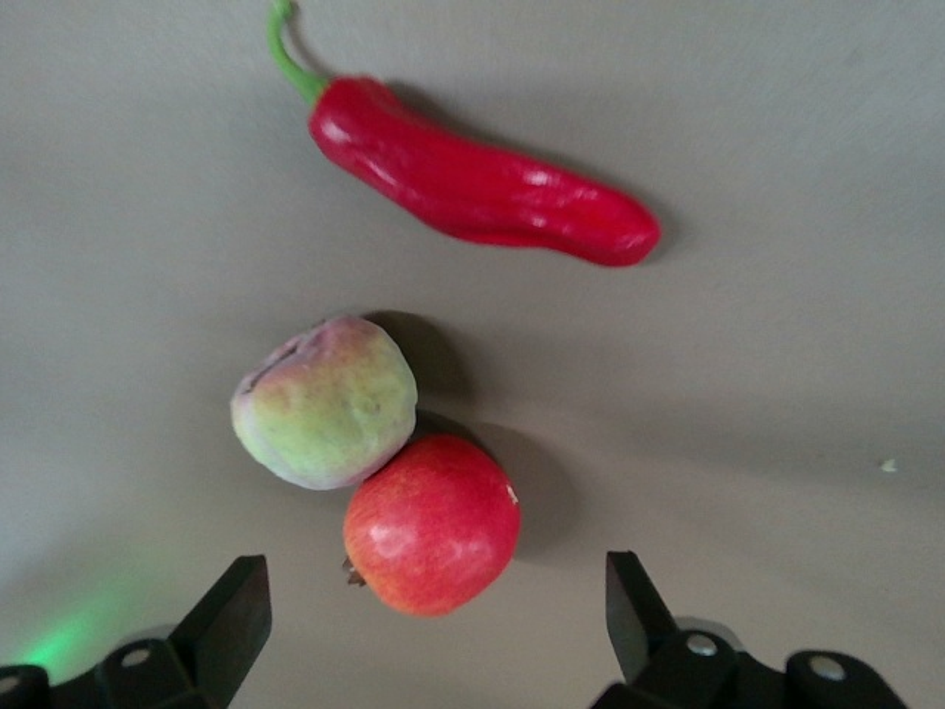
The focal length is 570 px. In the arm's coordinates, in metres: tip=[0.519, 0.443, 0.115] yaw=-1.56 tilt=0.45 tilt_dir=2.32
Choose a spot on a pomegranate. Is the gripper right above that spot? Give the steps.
Pomegranate: pixel (434, 520)
Going straight down, the gripper lands at: (534, 389)
Offset right in the picture ≈ -0.026 m
Offset up in the picture ≈ -0.034 m
Picture right, in the arm's axes = (cos(yaw), sin(yaw)) = (cos(-1.56), sin(-1.56)) = (0.011, -1.000)
Picture up, in the arm's axes = (-sin(yaw), cos(yaw)) = (1.000, 0.011)
Move = offset right × picture right + offset up × picture up = -0.026 × (0.011, -1.000) + (-0.034) × (1.000, 0.011) = (-0.034, 0.026) m
New position = tip + move = (0.519, 0.443) + (-0.034, 0.026) = (0.485, 0.469) m
Distance to move = √((-0.034)² + 0.026²) = 0.043 m
Lined up (within 0.02 m)? 0.043 ≥ 0.02, so no
